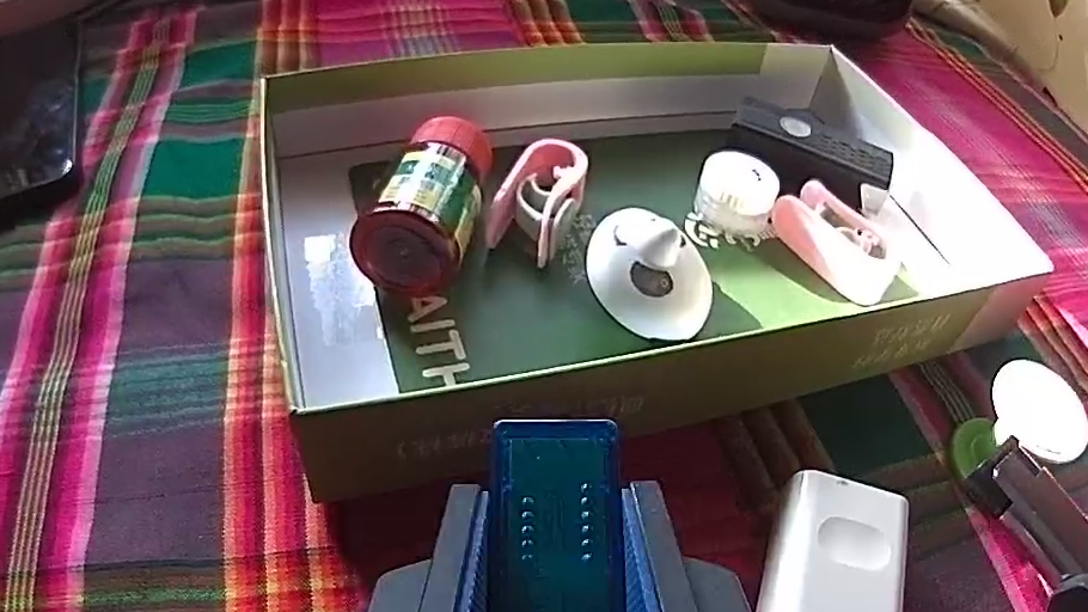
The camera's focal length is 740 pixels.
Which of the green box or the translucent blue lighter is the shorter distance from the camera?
The translucent blue lighter.
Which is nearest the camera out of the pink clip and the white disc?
The white disc.
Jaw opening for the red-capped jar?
2.8 cm.
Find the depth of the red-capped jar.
19.0 cm.
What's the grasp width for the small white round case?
2.6 cm.
